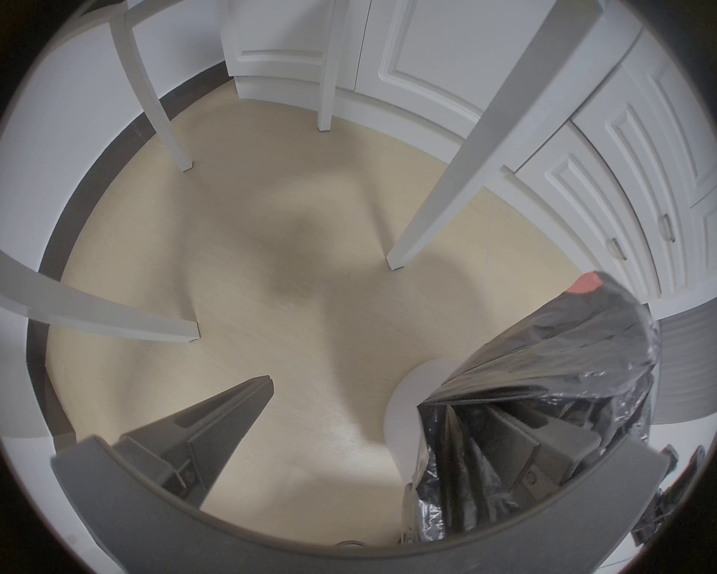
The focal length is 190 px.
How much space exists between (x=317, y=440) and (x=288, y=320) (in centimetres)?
17.5

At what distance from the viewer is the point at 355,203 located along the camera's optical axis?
328 mm

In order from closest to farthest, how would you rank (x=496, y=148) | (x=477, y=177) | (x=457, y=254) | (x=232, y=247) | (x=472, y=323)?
(x=496, y=148), (x=477, y=177), (x=232, y=247), (x=472, y=323), (x=457, y=254)

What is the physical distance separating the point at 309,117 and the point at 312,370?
0.562m

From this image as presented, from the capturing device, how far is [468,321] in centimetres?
30.3

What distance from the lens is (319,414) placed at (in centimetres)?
23.3

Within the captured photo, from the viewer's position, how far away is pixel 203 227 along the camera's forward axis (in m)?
0.273

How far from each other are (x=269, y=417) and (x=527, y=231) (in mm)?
681

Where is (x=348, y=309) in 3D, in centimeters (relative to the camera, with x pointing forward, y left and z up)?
(27.7, 1.5, -3.2)

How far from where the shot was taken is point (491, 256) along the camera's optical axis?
349mm

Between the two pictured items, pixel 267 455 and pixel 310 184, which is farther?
pixel 310 184

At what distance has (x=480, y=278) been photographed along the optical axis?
1.082 feet

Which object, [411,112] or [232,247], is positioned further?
[411,112]

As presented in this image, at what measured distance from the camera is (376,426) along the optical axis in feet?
0.783

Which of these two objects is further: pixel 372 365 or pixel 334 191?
pixel 334 191

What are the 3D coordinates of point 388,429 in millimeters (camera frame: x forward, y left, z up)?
(239, -43, -206)

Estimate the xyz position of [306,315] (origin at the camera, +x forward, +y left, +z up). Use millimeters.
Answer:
(265, 73, -40)

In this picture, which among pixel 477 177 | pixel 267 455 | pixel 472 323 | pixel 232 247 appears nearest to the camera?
pixel 477 177

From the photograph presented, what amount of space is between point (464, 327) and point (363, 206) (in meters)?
0.272

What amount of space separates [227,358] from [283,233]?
20.7 centimetres

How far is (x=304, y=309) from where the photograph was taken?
267mm

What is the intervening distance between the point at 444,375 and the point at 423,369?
0.131 ft

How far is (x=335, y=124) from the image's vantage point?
387 mm
